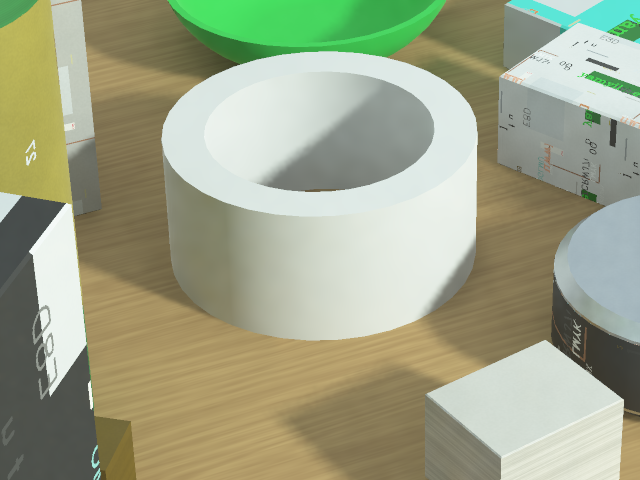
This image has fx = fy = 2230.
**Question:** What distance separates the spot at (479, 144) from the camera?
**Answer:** 0.815 m.

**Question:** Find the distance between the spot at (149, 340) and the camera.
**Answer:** 0.722 m.

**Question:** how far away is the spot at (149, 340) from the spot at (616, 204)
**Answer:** 0.157 m.

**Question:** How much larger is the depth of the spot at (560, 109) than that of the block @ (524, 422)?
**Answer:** 0.139 m.

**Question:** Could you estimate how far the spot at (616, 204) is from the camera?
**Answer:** 0.716 m.

